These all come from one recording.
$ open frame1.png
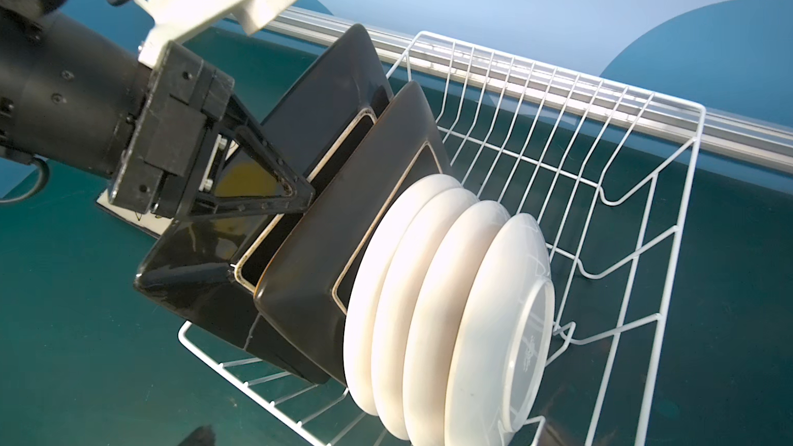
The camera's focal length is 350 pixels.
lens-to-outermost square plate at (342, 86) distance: 0.241 meters.
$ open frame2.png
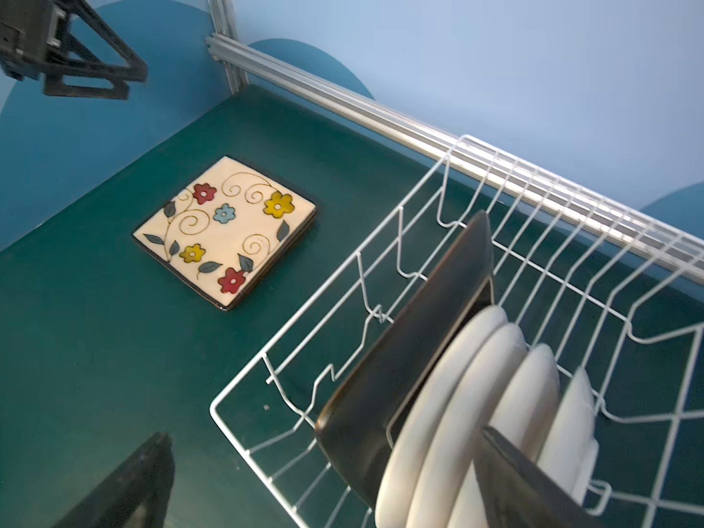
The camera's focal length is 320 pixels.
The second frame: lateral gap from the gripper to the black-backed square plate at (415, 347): Right 0.066 meters.
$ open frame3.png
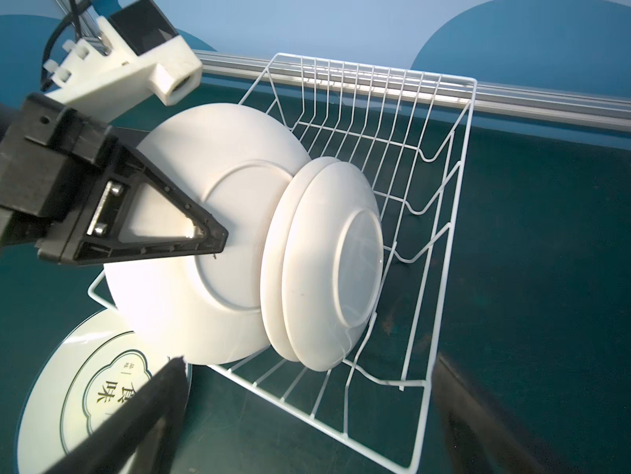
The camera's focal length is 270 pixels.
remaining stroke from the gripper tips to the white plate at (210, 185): 0.106 meters.
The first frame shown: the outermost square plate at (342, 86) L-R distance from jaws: Left 0.016 meters.
